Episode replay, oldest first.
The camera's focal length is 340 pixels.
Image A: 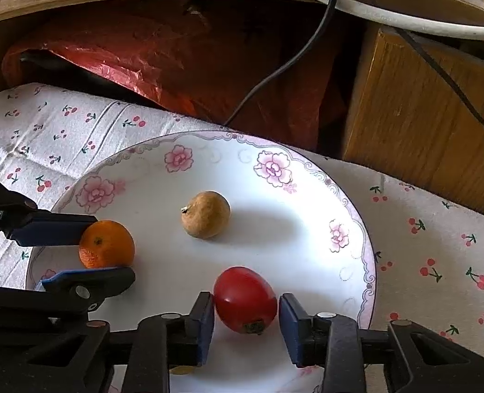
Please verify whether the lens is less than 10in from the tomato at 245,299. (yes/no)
yes
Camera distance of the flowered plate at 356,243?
About 6.7in from the camera.
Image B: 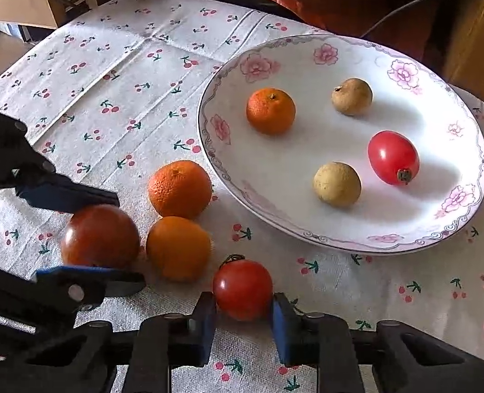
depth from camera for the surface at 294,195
Around 7.5in.
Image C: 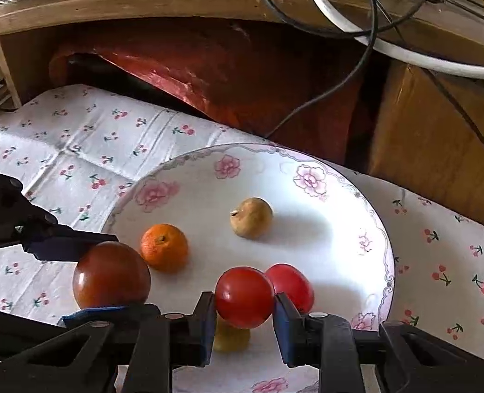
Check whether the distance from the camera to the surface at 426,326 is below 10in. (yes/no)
yes
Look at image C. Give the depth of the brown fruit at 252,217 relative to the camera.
Approximately 8.7in.
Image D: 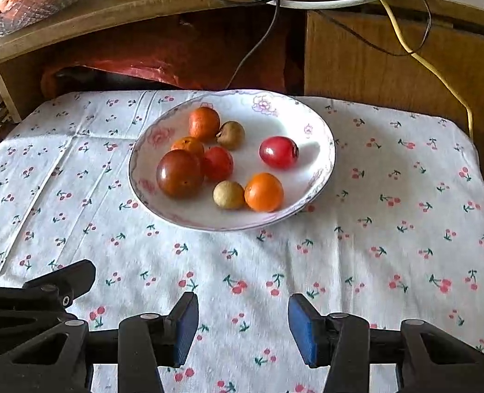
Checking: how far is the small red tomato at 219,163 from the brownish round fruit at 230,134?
I get 1.7in.
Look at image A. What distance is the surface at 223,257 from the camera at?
Estimated at 7.6in.
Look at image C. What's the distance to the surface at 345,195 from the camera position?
Maybe 9.0in.
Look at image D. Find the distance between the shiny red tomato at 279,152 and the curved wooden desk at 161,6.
I'd say 7.4in.
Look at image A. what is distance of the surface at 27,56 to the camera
The camera is 11.6in from the surface at 27,56.
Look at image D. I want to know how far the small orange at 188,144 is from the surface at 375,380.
Looks like 9.7in.
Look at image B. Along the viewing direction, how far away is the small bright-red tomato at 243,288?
It's roughly 5.4in from the lens.
